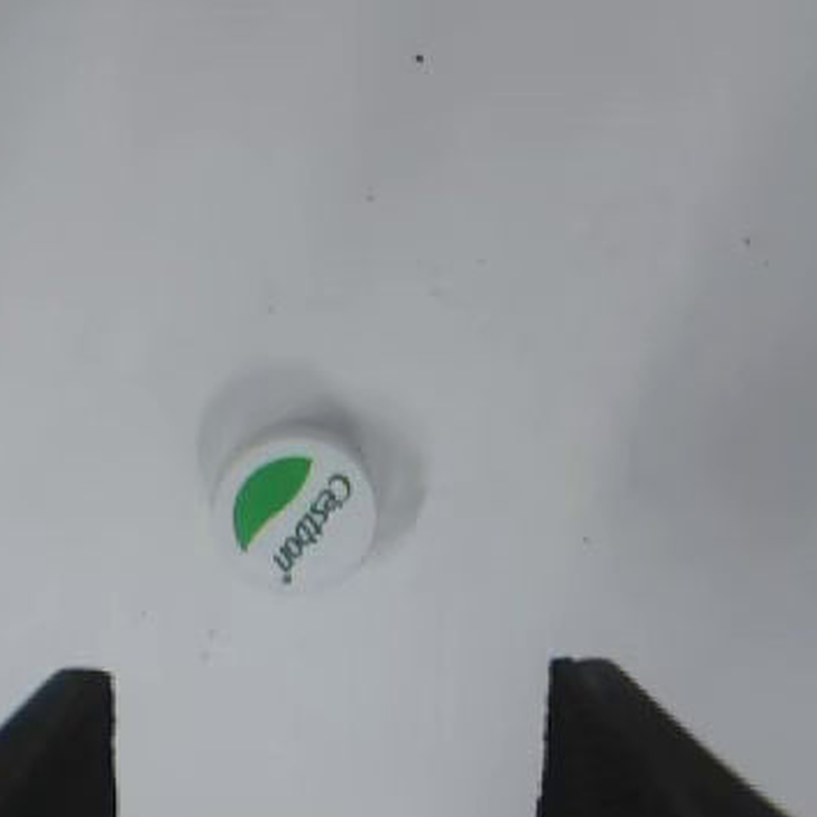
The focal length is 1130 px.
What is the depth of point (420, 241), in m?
0.199
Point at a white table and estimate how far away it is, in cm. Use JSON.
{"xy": [806, 304], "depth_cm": 20.4}
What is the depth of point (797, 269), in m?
0.202
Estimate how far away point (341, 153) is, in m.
0.195
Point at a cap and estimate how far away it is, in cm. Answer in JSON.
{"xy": [292, 517], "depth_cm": 20.1}
